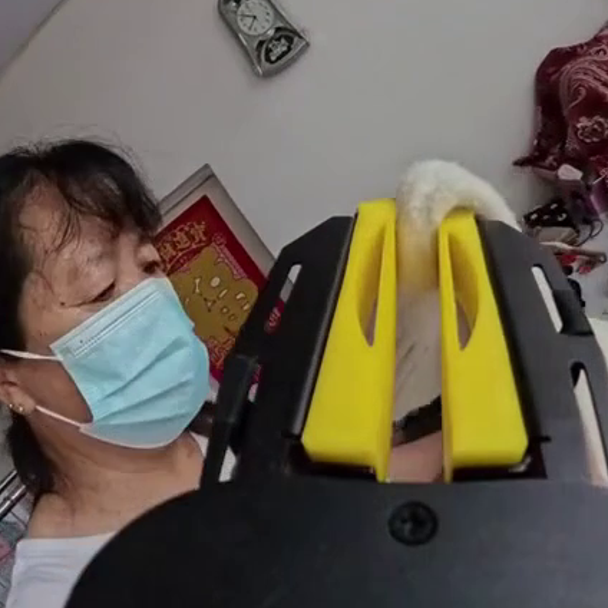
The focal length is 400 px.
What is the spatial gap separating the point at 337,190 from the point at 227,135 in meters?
0.641

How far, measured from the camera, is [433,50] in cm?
159.6

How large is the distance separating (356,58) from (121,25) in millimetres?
1358

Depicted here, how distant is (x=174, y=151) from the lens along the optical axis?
2021 mm

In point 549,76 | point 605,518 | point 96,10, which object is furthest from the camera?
point 96,10

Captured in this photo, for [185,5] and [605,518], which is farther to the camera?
[185,5]

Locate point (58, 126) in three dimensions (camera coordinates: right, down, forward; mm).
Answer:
(-1537, -944, 2075)

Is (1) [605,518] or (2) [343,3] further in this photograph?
(2) [343,3]

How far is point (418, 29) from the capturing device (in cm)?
157.0

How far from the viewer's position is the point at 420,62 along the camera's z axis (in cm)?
163.3

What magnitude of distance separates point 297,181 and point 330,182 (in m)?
0.170

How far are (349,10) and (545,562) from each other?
83.75 inches

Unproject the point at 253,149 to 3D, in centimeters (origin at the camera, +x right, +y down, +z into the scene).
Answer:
(-28.2, -76.4, 195.3)

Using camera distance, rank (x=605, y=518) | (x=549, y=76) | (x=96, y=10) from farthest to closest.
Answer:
1. (x=96, y=10)
2. (x=549, y=76)
3. (x=605, y=518)

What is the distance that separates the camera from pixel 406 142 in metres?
1.802

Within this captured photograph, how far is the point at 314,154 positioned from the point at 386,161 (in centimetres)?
36.4

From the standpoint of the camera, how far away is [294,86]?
1.797 m

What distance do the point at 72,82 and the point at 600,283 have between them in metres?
2.830

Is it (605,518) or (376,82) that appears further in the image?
(376,82)

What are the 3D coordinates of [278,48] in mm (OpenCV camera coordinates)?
(-177, -1228, 1717)

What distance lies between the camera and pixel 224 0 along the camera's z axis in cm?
165.7

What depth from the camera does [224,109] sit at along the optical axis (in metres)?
1.894

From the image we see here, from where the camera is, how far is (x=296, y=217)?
2.054 meters
